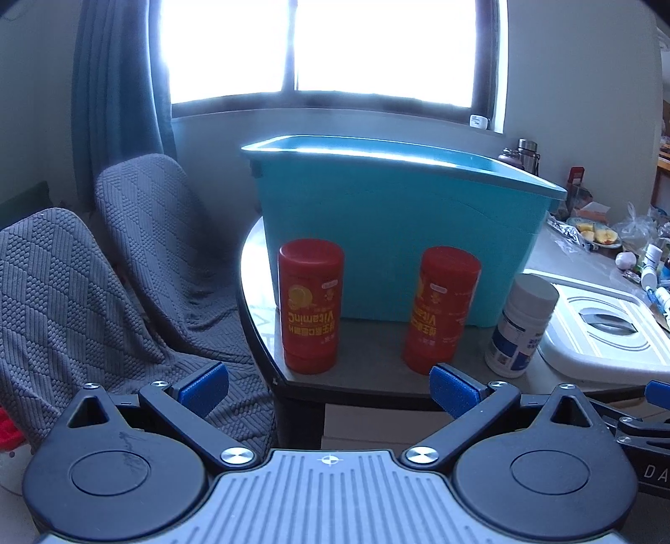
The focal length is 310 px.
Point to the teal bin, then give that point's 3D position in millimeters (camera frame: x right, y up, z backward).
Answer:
[398, 225], at (58, 57, -271)

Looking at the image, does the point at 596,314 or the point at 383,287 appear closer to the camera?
the point at 383,287

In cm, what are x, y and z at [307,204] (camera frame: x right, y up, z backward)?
(-2.2, 7.4, -26.7)

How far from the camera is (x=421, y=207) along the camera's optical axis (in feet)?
0.848

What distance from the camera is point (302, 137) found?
41.8 centimetres

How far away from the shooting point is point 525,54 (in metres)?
0.681

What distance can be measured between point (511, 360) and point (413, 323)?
0.106 metres

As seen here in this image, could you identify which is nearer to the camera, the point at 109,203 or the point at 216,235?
the point at 109,203

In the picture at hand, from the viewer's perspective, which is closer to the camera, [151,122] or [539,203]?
[539,203]

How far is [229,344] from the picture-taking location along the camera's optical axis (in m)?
0.751

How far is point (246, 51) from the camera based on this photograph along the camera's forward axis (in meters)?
0.910

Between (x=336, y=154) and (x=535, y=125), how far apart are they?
1009mm

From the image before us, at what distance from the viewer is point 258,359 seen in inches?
12.14

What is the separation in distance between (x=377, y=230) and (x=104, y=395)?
24.5cm

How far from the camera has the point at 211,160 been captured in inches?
39.61

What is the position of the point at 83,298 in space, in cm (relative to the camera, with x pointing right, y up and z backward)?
(-52.1, -1.7, -50.7)

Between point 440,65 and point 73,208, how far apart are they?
1.695 m

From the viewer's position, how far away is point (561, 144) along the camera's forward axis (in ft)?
2.647
